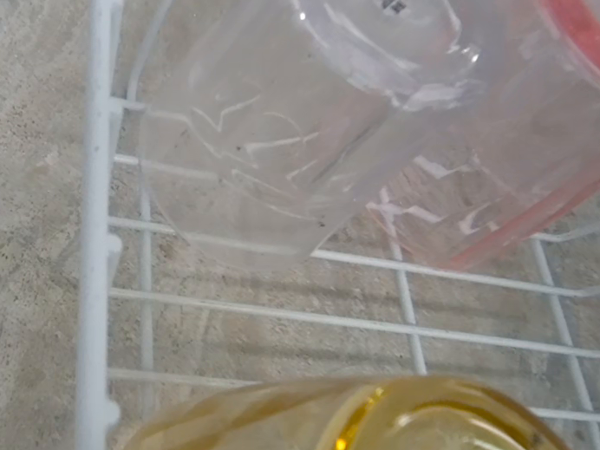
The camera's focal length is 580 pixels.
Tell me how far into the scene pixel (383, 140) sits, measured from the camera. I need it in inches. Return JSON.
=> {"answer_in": 7.0}
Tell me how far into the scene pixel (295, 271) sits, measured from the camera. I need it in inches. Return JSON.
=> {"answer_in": 10.4}
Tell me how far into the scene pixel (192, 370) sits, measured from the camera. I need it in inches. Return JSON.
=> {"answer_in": 8.6}
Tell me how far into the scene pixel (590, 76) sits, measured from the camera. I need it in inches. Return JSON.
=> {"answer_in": 8.3}
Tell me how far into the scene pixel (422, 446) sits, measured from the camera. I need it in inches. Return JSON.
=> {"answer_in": 4.6}
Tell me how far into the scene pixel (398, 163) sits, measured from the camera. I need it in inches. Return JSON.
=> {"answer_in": 7.4}
